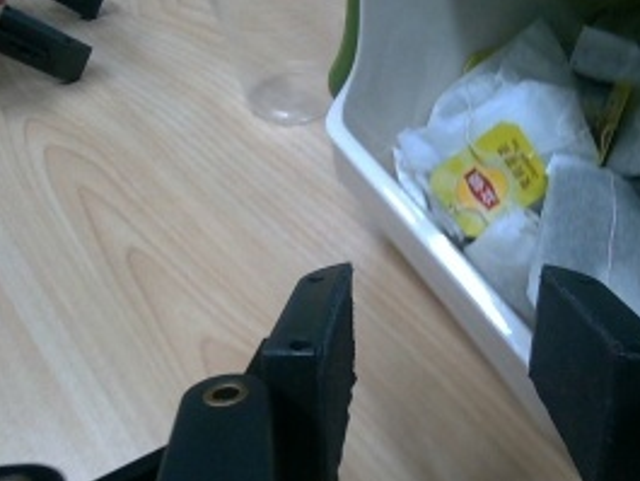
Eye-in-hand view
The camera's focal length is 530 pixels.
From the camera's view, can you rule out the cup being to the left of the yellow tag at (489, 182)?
no
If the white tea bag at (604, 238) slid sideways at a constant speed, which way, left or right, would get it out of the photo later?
left
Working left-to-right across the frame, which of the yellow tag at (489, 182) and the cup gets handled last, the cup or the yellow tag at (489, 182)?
the yellow tag
